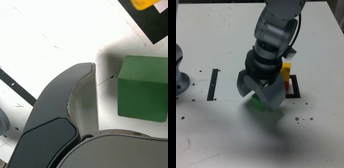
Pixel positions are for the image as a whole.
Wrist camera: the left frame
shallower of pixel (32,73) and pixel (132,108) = pixel (132,108)
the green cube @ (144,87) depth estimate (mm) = 116
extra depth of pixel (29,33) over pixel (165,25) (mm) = 51
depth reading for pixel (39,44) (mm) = 179
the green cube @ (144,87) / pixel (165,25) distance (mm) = 53
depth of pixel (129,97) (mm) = 125
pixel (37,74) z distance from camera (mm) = 208
